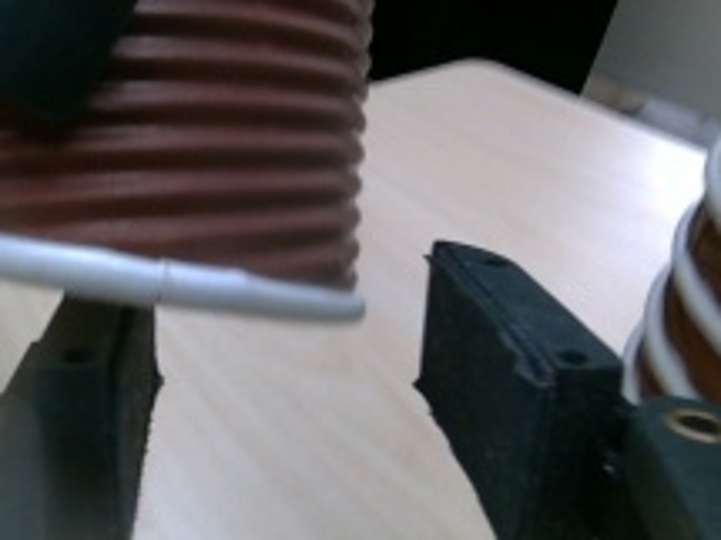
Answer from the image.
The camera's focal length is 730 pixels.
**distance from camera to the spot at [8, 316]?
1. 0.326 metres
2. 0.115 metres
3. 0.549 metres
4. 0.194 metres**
1. 0.326 metres

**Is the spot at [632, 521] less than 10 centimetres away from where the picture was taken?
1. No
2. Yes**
2. Yes

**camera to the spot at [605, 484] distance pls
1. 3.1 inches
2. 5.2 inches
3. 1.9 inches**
1. 3.1 inches

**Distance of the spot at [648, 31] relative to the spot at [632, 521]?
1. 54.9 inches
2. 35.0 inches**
1. 54.9 inches

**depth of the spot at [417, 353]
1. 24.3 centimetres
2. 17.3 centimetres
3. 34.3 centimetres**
3. 34.3 centimetres

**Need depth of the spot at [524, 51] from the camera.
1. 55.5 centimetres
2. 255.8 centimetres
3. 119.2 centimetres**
3. 119.2 centimetres

